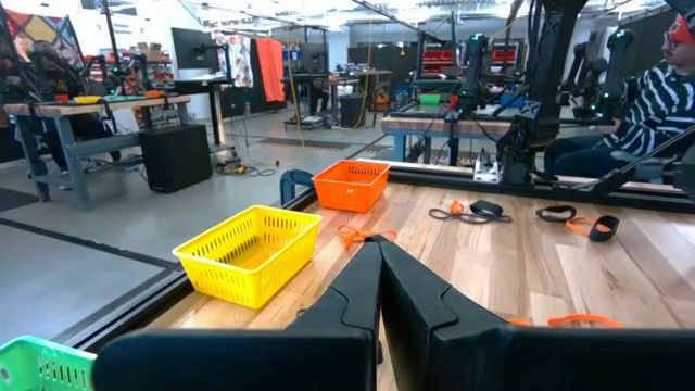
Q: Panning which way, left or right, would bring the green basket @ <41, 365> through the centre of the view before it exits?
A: Left.
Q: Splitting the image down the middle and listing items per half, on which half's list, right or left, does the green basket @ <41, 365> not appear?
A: Right.
